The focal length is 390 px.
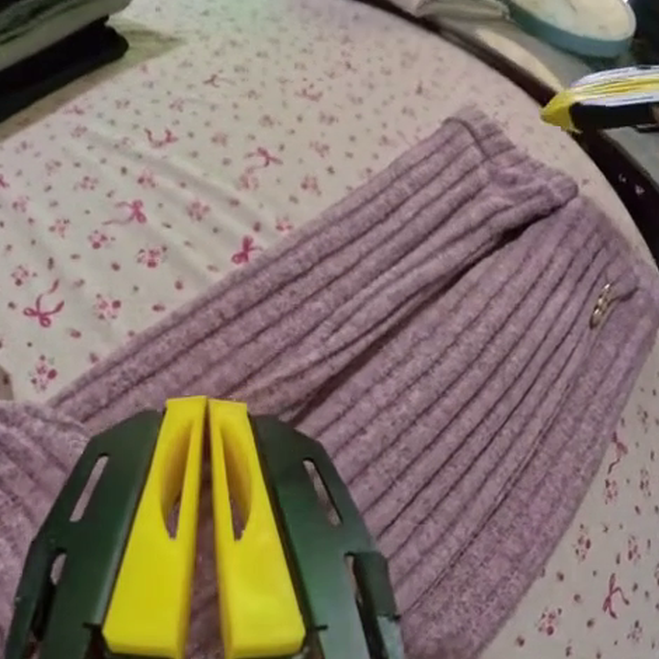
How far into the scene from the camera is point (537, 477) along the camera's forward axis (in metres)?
0.186

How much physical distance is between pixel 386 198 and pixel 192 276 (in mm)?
135

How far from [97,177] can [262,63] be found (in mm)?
215

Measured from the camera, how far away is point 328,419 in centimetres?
16.8

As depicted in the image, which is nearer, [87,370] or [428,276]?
[87,370]

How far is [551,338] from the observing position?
0.724 ft

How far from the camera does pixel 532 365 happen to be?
8.20 inches

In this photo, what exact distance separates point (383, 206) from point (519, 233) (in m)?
0.096

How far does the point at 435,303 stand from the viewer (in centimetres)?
22.1

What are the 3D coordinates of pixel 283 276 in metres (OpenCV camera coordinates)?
(-0.022, -0.027, 0.203)

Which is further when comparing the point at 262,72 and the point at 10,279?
the point at 262,72

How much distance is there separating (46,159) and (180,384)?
8.88 inches

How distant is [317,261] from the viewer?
21.6 centimetres

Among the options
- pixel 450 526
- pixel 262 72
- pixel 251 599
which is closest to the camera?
pixel 251 599

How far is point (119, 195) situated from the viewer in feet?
0.747

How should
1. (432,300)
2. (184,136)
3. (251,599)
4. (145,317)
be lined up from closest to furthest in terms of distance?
(251,599), (145,317), (432,300), (184,136)

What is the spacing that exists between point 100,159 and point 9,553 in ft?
0.861

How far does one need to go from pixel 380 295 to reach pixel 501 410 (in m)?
0.085

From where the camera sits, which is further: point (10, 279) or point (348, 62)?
point (348, 62)

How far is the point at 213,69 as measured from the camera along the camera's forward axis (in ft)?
1.080

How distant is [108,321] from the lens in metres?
0.182

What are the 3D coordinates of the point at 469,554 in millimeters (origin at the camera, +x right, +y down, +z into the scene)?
(70, 96, 159)

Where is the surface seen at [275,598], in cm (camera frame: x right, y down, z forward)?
(-0.7, 4.7, 6.0)
